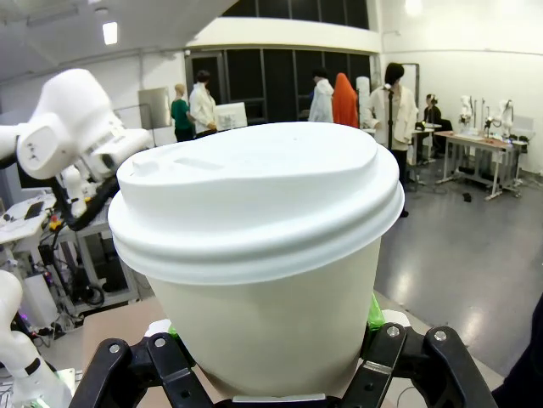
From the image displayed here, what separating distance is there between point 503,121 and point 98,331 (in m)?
5.21

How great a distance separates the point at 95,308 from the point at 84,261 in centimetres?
56.1

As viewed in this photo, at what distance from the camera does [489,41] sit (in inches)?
177.45

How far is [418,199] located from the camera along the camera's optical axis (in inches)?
156.89

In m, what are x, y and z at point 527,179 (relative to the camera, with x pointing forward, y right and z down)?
(4.459, 4.902, -0.591)

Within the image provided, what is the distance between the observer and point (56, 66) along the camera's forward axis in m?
4.50

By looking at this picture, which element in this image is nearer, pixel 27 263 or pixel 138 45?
pixel 27 263

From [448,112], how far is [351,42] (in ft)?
10.20

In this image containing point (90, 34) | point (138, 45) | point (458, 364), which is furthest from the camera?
point (138, 45)

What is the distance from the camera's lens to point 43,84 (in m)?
4.51

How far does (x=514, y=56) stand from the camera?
4.14 m

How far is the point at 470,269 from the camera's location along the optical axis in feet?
7.63

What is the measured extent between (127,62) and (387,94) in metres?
5.03

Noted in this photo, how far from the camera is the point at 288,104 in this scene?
703.7 cm

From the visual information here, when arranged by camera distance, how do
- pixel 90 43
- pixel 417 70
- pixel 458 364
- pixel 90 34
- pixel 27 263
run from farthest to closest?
pixel 417 70 > pixel 90 43 > pixel 90 34 > pixel 27 263 > pixel 458 364

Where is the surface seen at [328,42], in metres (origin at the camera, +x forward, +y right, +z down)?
(6.824, 1.413, -4.184)

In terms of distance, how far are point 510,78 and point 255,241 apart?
22.754 ft

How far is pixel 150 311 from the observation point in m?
0.82

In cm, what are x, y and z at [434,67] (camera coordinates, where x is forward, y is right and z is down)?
(593.3, 377.2, -330.7)

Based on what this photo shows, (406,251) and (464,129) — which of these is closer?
(406,251)

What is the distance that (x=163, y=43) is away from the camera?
198.46 inches

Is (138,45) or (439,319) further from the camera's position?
(138,45)

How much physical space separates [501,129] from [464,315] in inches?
140.66
